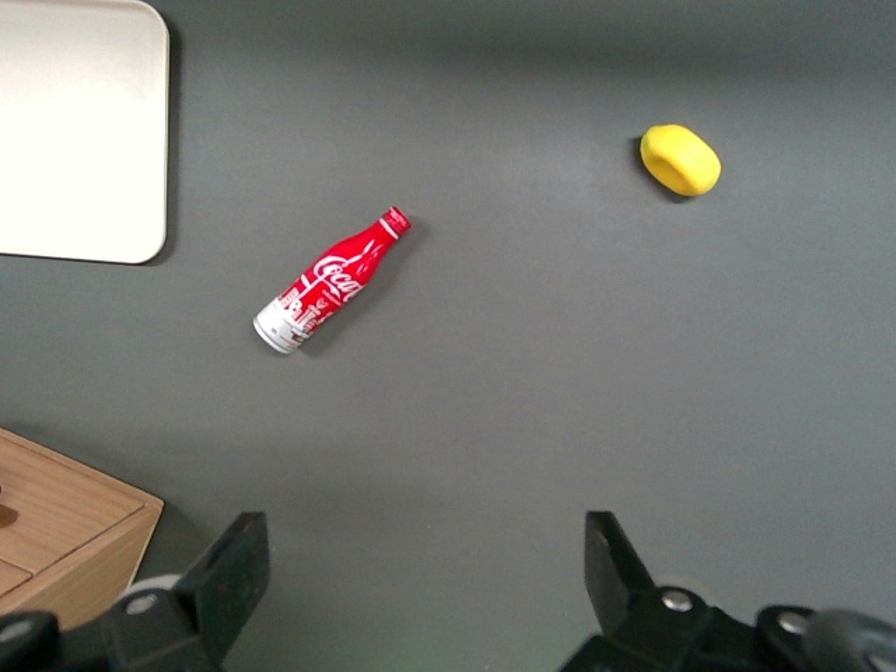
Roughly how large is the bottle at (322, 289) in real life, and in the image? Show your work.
Actual size: about 18.5 cm
Opposite edges: (266, 341), (404, 215)
Size in the image = sqrt((404 - 266)^2 + (341 - 215)^2) = 187 px
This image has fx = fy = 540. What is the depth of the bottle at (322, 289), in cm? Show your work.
Depth = focal length * actual size / size in the image = 540 * 18.5 / 187 = 53.4 cm
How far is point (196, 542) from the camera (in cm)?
60.8
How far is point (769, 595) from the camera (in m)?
0.610
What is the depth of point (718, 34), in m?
0.553
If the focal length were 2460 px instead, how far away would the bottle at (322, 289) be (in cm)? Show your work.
Depth = focal length * actual size / size in the image = 2460 * 18.5 / 187 = 243.4 cm
